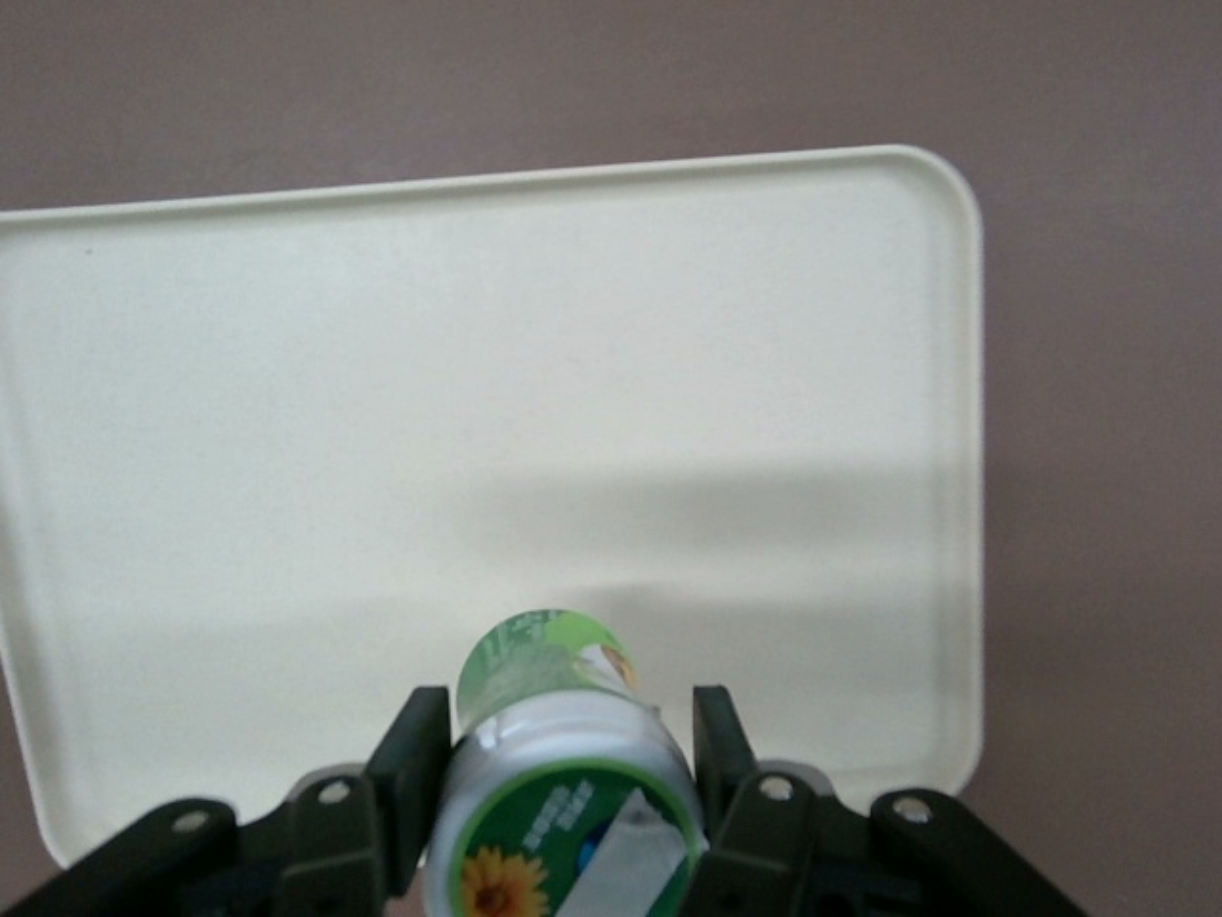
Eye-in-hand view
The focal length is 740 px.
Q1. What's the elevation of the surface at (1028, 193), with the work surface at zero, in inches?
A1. 0.0

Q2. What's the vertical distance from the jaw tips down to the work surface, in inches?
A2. 5.7

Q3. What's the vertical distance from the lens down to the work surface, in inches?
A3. 11.4

